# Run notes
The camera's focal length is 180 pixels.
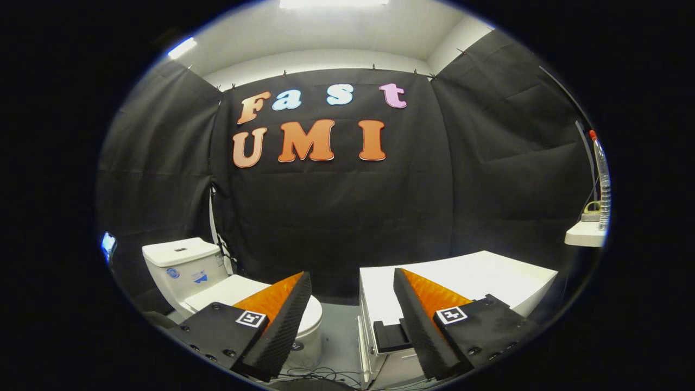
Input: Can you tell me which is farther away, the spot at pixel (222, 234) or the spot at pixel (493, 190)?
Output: Probably the spot at pixel (222, 234).
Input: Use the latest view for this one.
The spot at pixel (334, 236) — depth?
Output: The camera is 1.205 m from the spot at pixel (334, 236).
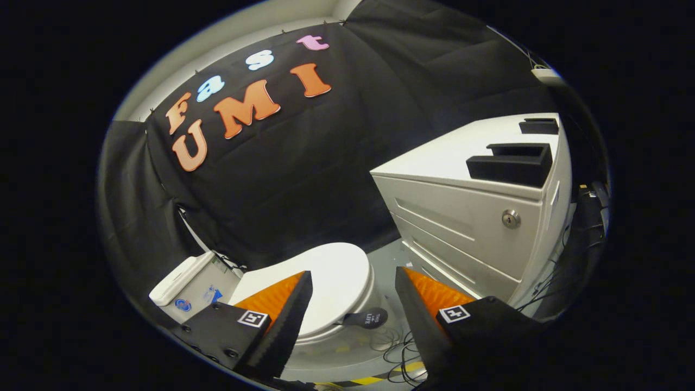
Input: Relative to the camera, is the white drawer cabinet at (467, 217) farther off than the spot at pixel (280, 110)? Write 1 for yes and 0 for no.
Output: 0
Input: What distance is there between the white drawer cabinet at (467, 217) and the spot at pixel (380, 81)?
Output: About 1.220 m.
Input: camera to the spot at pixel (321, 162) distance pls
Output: 1.039 m or so.
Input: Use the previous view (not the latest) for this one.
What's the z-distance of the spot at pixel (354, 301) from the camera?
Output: About 1.255 m from the camera.
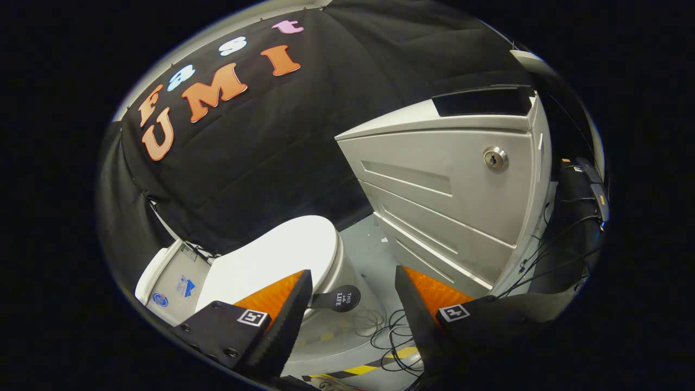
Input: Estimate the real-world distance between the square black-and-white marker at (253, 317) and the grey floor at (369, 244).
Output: 0.989 m or so.
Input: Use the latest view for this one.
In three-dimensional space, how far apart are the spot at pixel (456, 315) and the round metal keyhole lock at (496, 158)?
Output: Roughly 0.118 m.
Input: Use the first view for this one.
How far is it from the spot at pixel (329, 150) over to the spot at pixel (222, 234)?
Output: 1.290 m
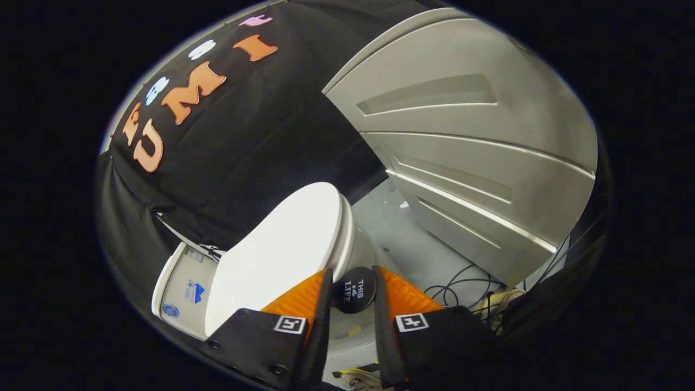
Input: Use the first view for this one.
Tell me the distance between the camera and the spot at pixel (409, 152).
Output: It's about 1.162 m away.
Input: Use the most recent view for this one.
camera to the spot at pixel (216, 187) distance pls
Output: Roughly 0.724 m.
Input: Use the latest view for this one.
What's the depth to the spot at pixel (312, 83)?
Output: Around 0.610 m.
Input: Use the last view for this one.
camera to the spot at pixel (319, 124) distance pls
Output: Approximately 0.744 m.
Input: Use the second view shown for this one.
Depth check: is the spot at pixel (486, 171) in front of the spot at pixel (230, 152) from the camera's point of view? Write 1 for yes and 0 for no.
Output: 1
